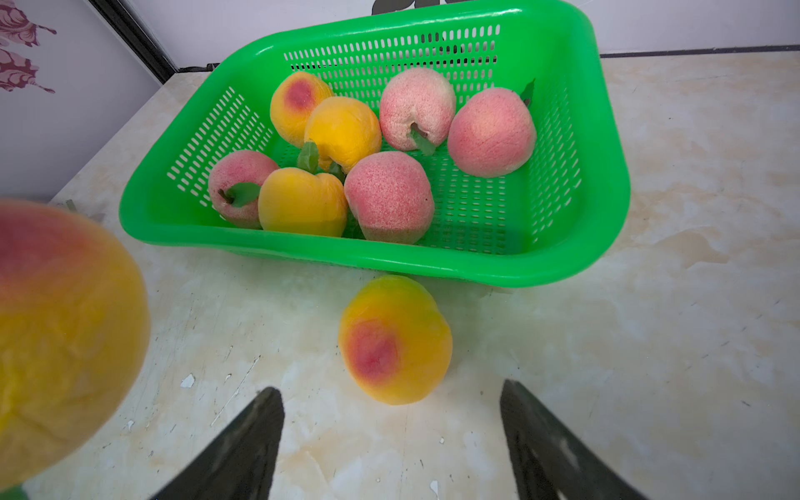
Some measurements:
**Estimate the position of the yellow-orange peach with respect to the gripper's fingertips: three numbers x, y, z in centimeters, camera axes x right, y down, z forward.**
(0.2, 0.3, 6.9)

